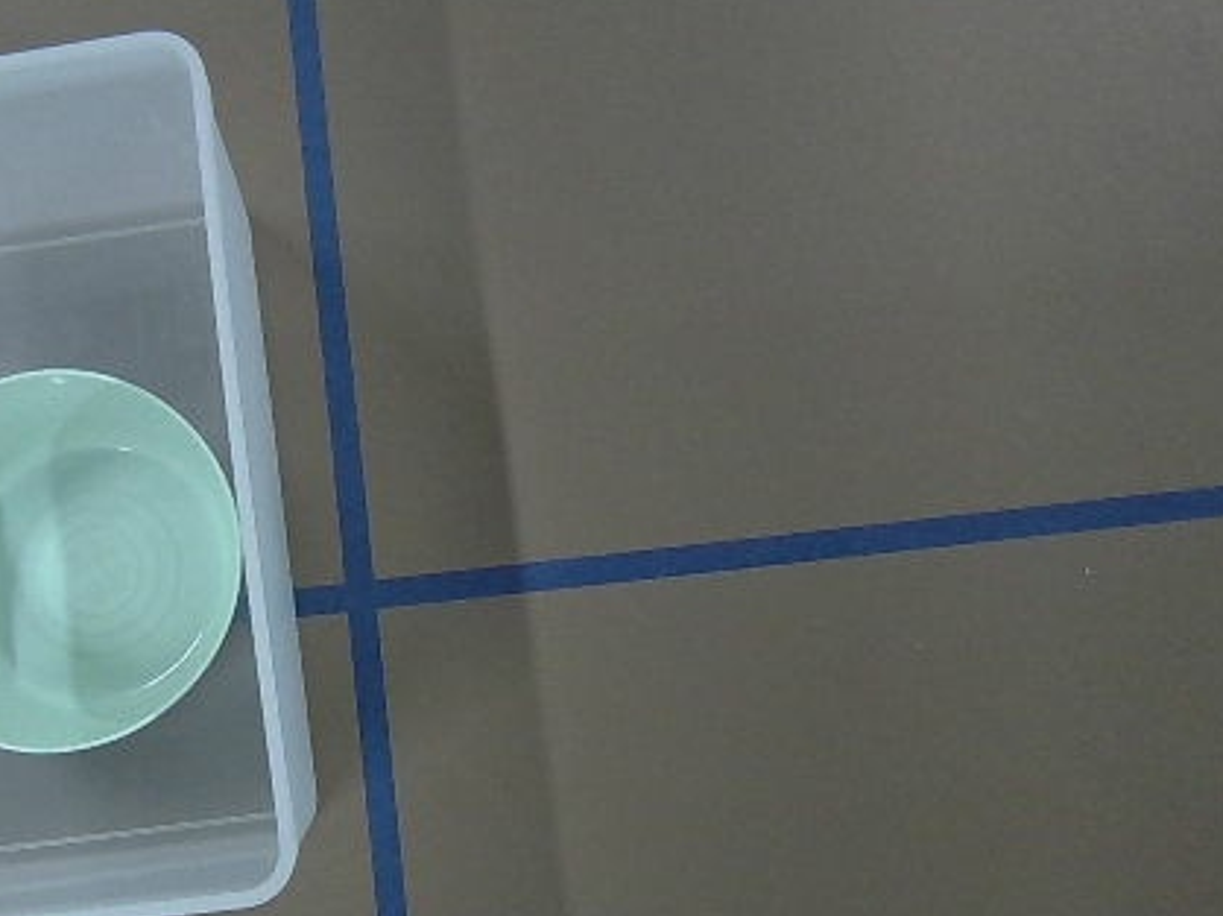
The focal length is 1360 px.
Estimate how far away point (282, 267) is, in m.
0.477
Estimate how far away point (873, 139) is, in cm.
46.8
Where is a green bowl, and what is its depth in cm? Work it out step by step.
Position in the image: (54, 531)
Edge pixels: (54, 370), (54, 750)
Apparent span = 750 - 370 = 380 px
Actual span ~ 12.2 cm
Depth = focal length * actual span / apparent span = 1360 * 12.2 / 380 = 43.7 cm
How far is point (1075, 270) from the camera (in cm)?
46.0
